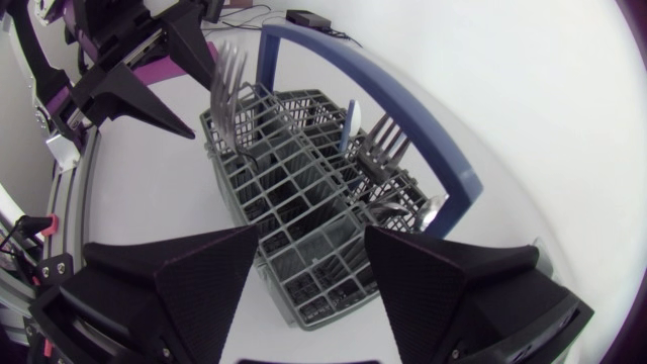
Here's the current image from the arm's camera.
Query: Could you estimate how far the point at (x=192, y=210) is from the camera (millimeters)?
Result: approx. 268 millimeters
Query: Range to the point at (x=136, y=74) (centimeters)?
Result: approx. 47.1 centimeters
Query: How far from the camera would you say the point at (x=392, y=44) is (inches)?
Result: approx. 28.1 inches
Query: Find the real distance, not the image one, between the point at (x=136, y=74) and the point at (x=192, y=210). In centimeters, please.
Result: approx. 52.1 centimeters
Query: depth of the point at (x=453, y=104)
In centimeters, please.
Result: approx. 59.5 centimeters
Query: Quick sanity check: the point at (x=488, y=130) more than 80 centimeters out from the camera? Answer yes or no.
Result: no
